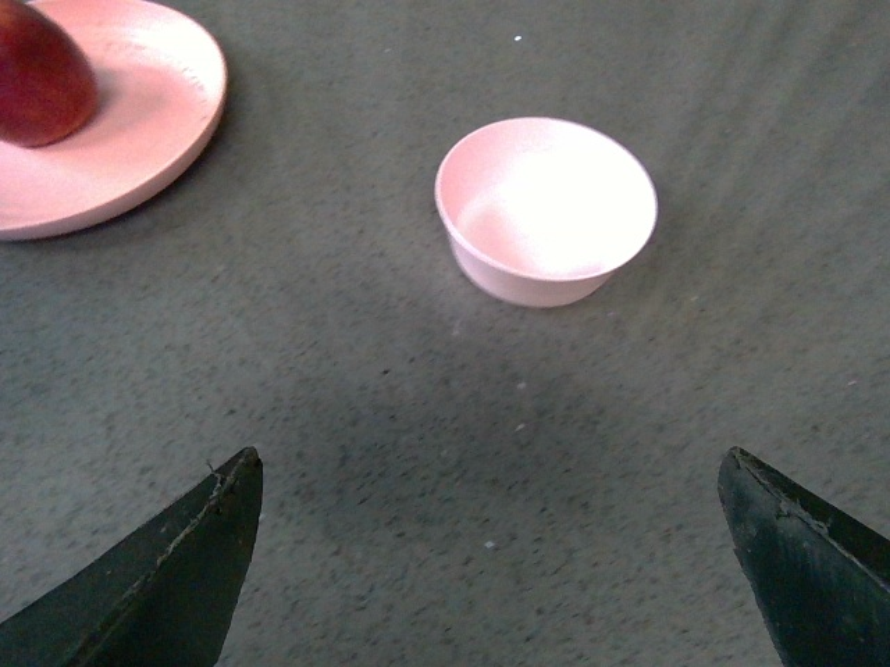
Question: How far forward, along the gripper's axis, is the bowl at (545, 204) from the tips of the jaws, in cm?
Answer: About 27.5 cm.

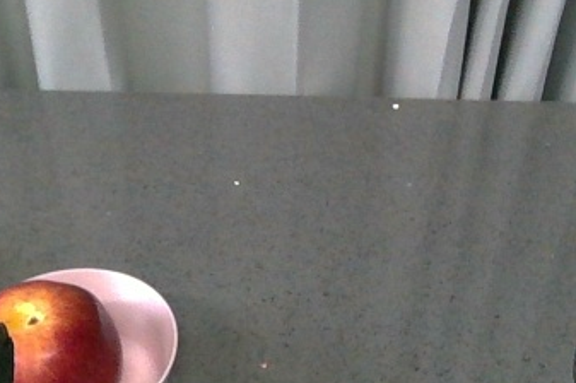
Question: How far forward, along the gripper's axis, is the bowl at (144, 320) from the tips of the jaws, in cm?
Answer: About 23.5 cm.

